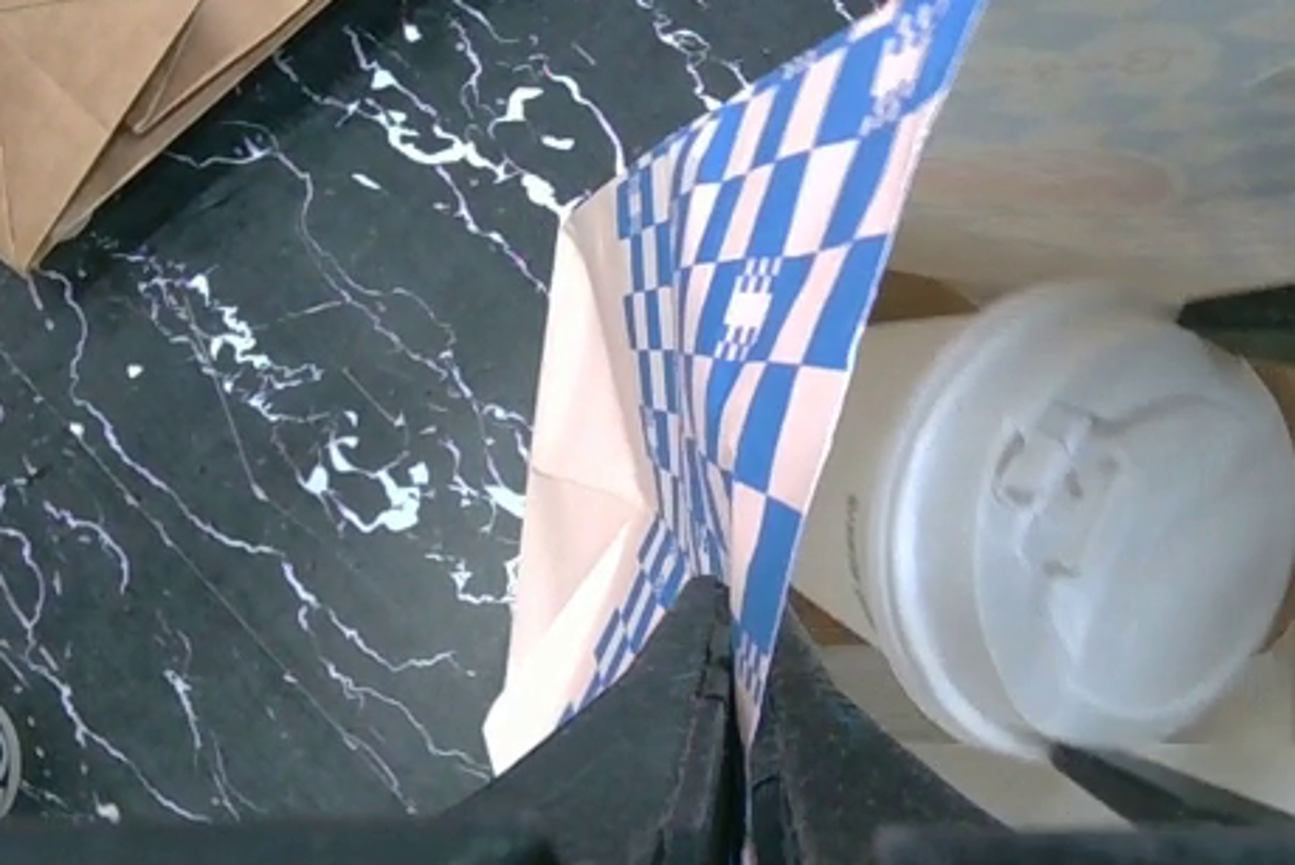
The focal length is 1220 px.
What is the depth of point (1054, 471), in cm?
20.4
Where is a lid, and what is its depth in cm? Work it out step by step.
Position in the image: (1088, 494)
Opposite edges: (1008, 738), (1167, 313)
Span in the image = √((1167 − 1008)² + (738 − 313)²) = 454 px
Real span ≈ 7.8 cm
Distance = focal length × real span ÷ span in the image = 1220 × 7.8 ÷ 454 = 21.0 cm
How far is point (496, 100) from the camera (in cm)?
44.2
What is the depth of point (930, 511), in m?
0.198
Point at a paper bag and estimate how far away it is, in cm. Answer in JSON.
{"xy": [1228, 85], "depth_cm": 13.8}
